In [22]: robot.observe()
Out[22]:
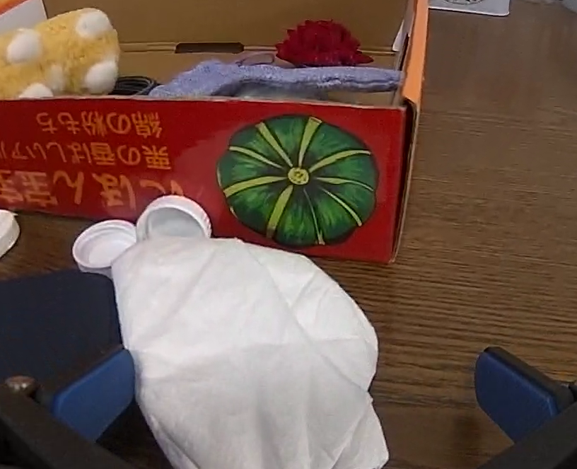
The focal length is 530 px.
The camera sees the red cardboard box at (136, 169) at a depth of 0.203 metres.
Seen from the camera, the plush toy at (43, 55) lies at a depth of 0.261 metres.
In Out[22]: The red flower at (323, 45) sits 0.324 metres from the camera.
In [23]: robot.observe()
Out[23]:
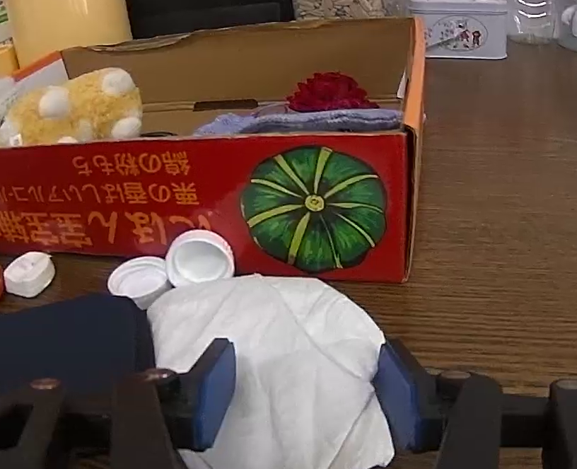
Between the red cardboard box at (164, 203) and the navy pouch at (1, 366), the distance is 0.099 metres.
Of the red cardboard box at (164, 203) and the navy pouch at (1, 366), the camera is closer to the navy pouch.
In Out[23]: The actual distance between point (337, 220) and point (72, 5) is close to 0.441 metres.
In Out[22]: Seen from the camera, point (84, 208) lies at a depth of 0.228 metres.
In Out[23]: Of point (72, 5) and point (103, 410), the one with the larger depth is point (72, 5).
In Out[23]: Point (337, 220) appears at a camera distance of 0.210 metres.
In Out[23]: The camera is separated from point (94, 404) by 0.087 metres.
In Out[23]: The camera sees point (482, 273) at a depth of 0.225 metres.
